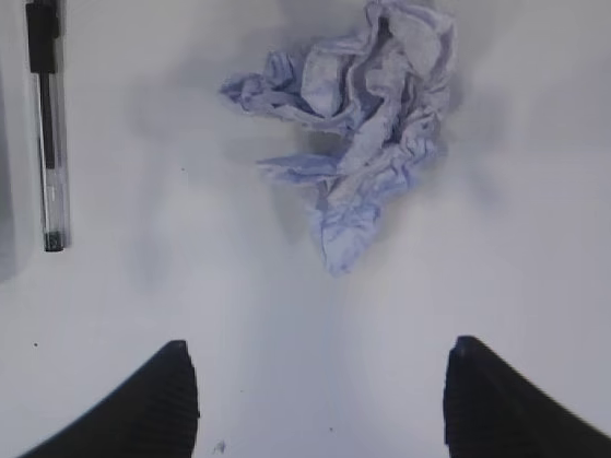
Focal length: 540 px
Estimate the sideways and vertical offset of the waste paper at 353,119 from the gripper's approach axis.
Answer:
Go 1.7 cm right and 3.0 cm up.
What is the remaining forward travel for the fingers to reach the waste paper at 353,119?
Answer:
Roughly 11.0 cm ahead of the tips.
